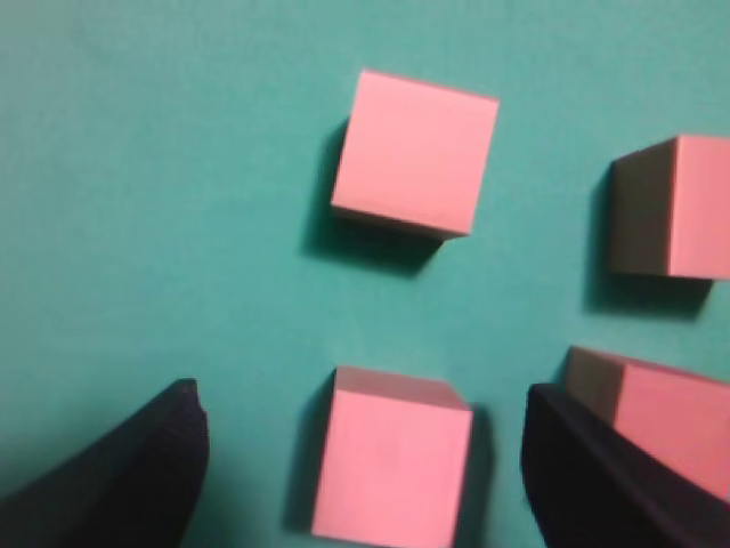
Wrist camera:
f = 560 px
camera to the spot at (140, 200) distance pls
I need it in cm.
Around 14.6 cm.
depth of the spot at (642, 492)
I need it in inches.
3.0 in or so.
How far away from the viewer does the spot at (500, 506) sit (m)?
The camera is 0.147 m from the spot at (500, 506).
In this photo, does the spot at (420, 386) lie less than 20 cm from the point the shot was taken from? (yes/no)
yes
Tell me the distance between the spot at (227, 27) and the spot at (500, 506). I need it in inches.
Around 5.7 in, point to point.
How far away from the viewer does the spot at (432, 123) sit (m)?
The spot at (432, 123) sits about 0.120 m away.
